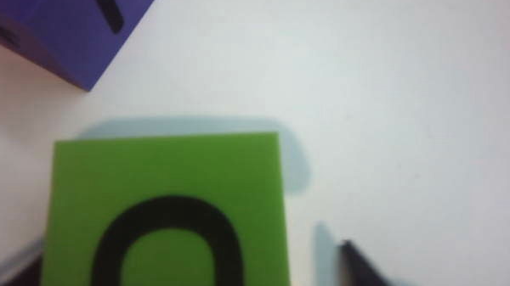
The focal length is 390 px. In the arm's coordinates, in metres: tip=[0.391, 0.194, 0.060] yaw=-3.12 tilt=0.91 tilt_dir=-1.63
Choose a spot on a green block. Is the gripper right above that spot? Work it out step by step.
Green block: pixel (163, 221)
Where the gripper would land: (206, 253)
Gap right in the picture: about -0.010 m
Gap up in the picture: about 0.007 m
Picture right, in the arm's axes = (cos(yaw), sin(yaw)) = (cos(-3.12), sin(-3.12)) = (-1.000, -0.022)
Picture up, in the arm's axes = (-sin(yaw), cos(yaw)) = (0.022, -1.000)
Move = gap right * picture right + gap up * picture up = -0.010 * (-1.000, -0.022) + 0.007 * (0.022, -1.000) = (0.010, -0.007) m
New position = tip + move = (0.391, 0.194) + (0.010, -0.007) = (0.401, 0.187) m
Length of the move = sqrt(0.010^2 + (-0.007)^2) = 0.012 m
Lined up (within 0.02 m)? 0.012 < 0.02, so yes
